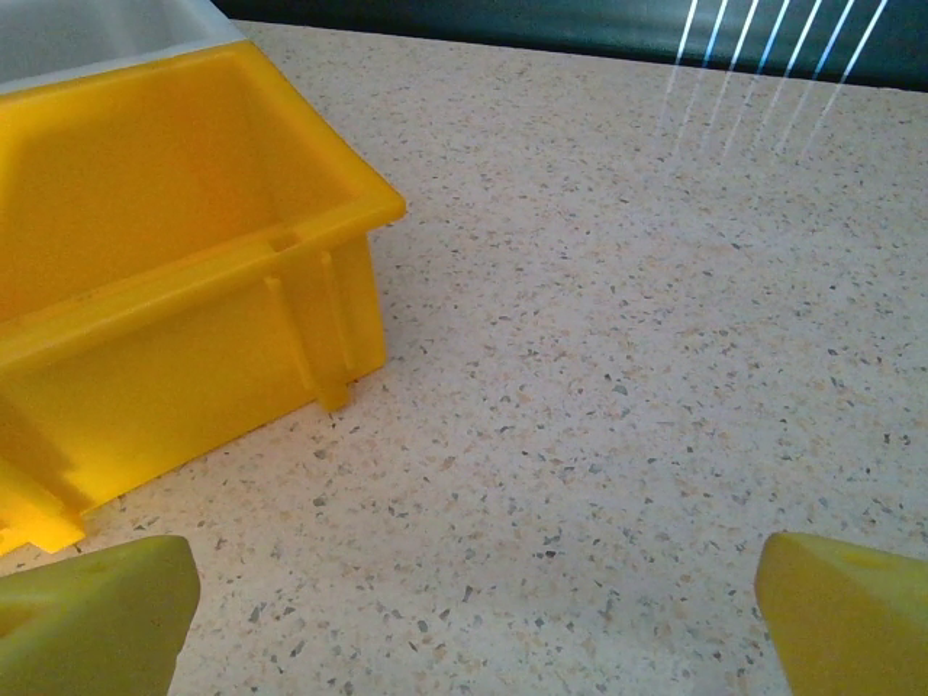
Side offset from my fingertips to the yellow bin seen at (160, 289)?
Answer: 2.9 inches left
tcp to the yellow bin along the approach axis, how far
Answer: roughly 2.2 inches
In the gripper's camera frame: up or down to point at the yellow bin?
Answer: up
